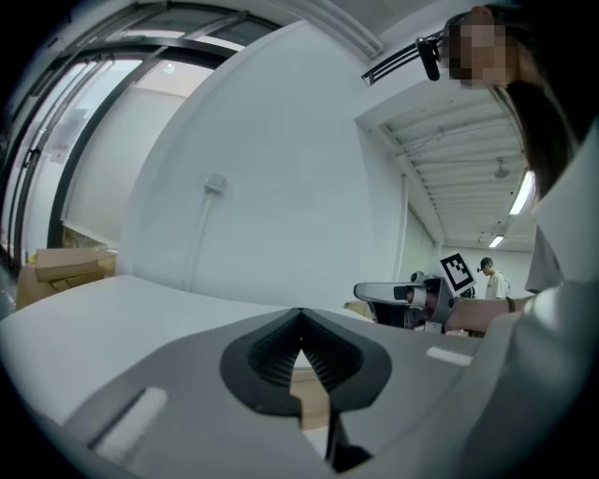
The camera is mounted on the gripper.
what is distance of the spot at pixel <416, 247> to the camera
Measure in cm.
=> around 251 centimeters
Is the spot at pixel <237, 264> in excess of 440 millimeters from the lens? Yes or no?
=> yes
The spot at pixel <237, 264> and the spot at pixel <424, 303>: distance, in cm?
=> around 69 centimeters
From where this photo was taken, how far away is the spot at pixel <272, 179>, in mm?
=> around 735 millimeters
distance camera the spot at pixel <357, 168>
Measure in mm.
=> around 1108 millimeters
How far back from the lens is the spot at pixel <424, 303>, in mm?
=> around 155 millimeters
